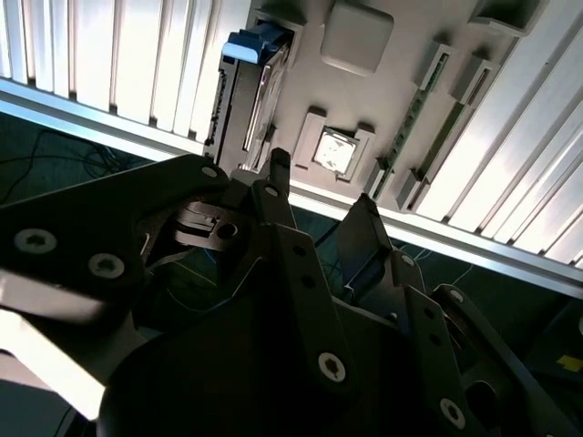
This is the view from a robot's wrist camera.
[request] depth of the point at (75,320)
[reply] Its depth is about 2.5 inches.
[request] Give the depth of the point at (82,299) relative to the camera.
[reply] About 2.4 inches.
[request] What's the distance to the point at (182,44) from the camera position?
[reply] Roughly 12.4 inches.
[request] What's the straight distance from the point at (182,44) over to the point at (75,320)?
[reply] Just about 12.1 inches.
